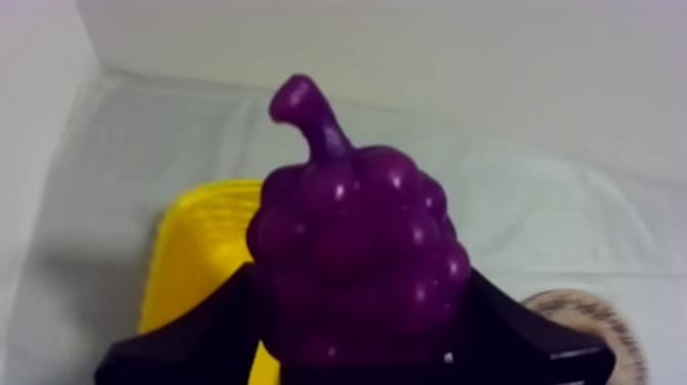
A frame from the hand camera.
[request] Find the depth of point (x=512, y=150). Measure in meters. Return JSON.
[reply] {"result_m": 0.576}
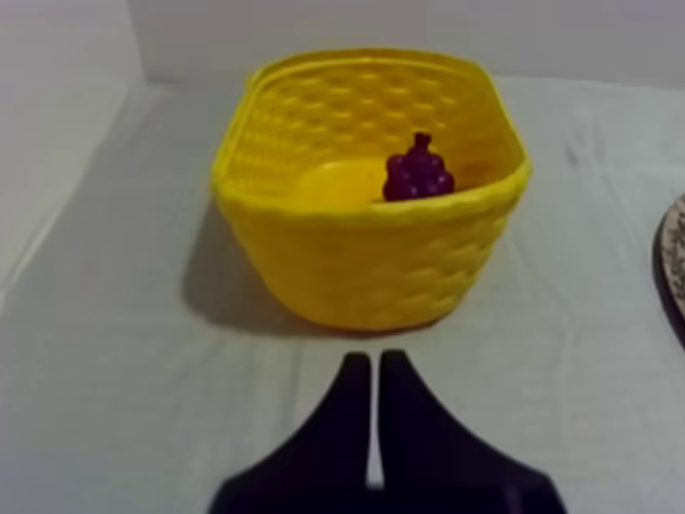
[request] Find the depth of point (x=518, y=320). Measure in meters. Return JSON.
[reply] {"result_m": 0.355}
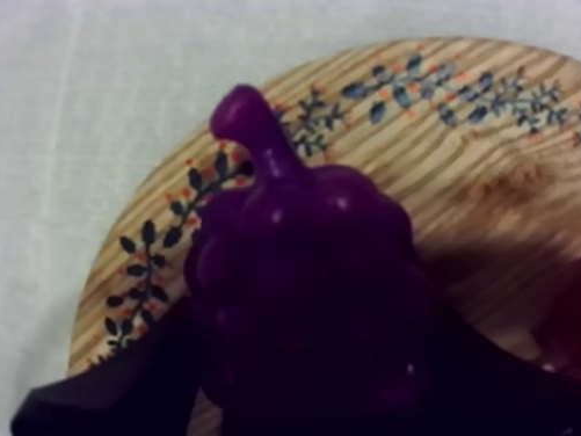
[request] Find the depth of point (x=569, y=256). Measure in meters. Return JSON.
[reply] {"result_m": 0.141}
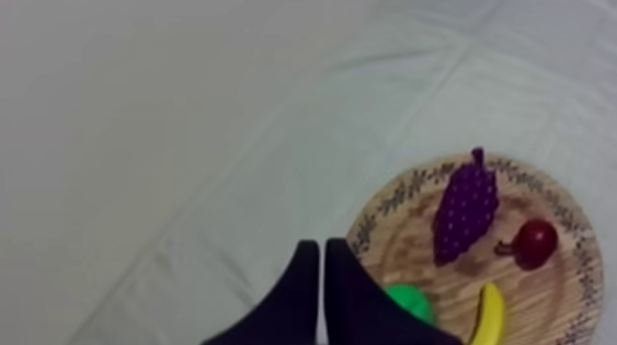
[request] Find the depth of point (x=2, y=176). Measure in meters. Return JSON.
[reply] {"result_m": 0.418}
